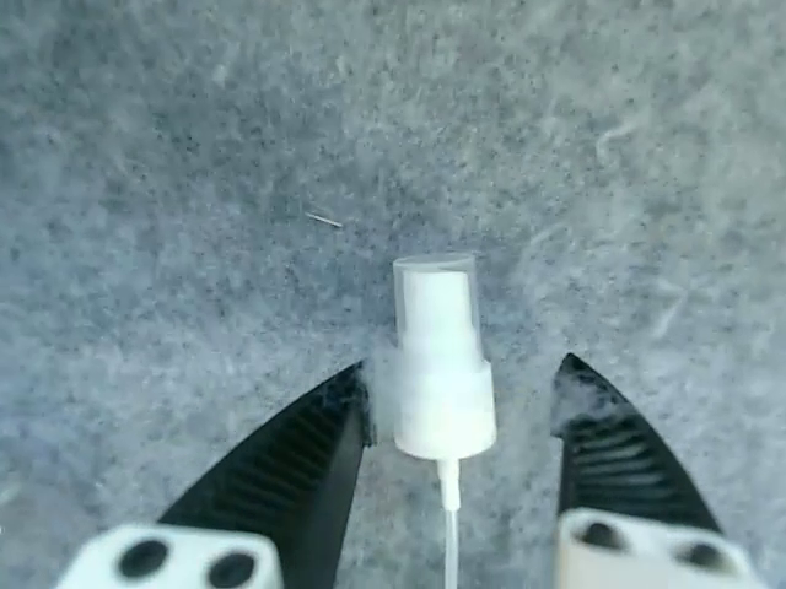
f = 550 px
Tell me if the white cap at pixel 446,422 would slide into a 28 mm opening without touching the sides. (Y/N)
Y
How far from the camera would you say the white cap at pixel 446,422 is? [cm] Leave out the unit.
11.1
